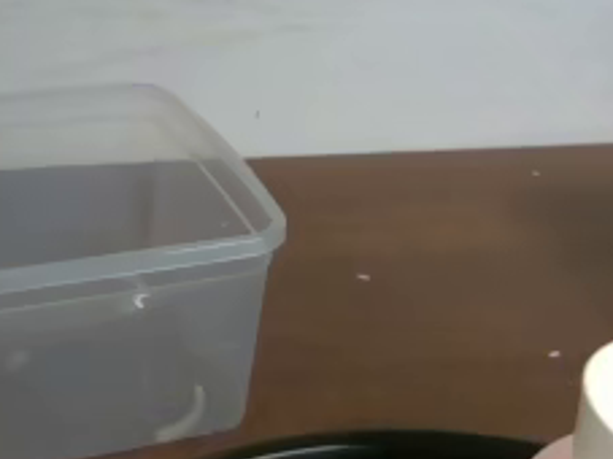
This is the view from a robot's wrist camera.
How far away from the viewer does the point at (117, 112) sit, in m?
0.453 metres

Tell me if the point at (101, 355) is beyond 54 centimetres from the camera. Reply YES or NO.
NO

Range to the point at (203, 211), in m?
0.387 metres

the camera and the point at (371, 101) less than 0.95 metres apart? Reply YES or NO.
YES

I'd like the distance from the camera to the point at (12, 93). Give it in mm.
565 millimetres

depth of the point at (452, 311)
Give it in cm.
47.6 centimetres

